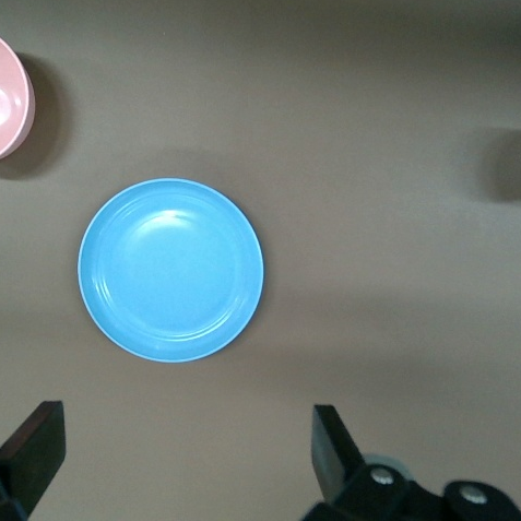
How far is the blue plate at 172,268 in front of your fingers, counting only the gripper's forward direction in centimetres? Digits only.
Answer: 31
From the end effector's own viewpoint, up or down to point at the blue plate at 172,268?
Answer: up
